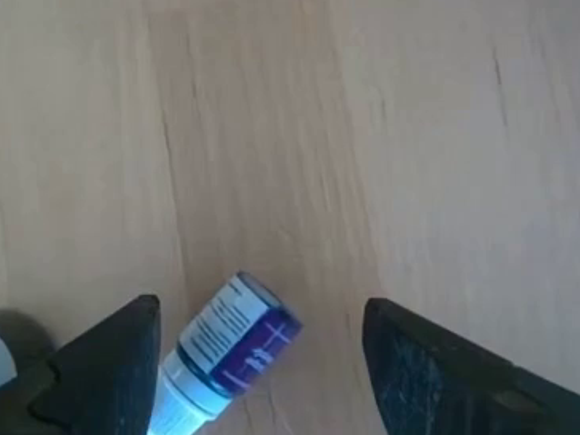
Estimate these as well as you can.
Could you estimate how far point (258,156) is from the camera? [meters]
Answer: ~0.110 meters
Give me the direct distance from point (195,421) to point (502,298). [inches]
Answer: ~2.6 inches
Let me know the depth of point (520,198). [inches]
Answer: ~4.4 inches
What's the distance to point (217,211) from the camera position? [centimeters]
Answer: ~10.8 centimeters
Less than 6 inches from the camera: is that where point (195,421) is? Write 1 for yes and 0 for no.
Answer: 1
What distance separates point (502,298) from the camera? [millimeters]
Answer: ~109 millimeters
